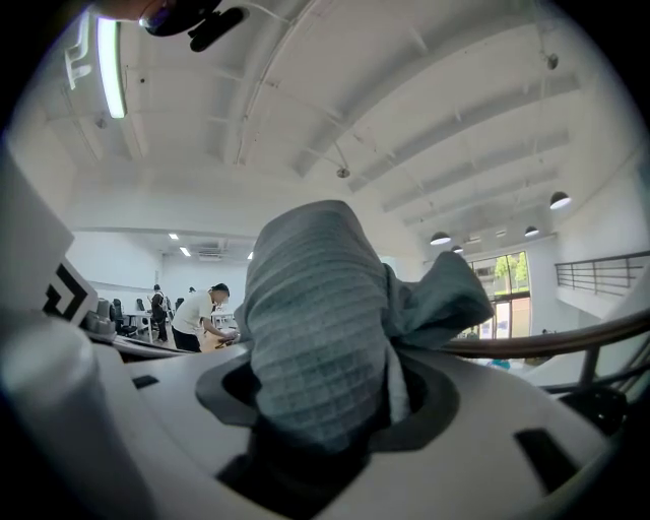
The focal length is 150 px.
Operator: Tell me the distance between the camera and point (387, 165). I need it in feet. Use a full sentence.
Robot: The distance between the camera and point (387, 165) comes out to 9.0ft.
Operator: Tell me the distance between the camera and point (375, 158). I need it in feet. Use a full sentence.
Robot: The distance between the camera and point (375, 158) comes out to 8.8ft.
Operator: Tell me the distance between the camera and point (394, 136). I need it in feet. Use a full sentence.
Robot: The distance between the camera and point (394, 136) comes out to 7.1ft.
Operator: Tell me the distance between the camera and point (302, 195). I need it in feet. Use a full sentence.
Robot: The distance between the camera and point (302, 195) comes out to 9.2ft.
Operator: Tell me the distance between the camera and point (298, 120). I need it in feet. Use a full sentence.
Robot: The distance between the camera and point (298, 120) comes out to 5.6ft.
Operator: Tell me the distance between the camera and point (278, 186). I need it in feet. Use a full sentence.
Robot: The distance between the camera and point (278, 186) comes out to 8.3ft.
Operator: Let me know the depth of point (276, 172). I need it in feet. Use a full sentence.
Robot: Point (276, 172) appears at a camera distance of 8.3ft.
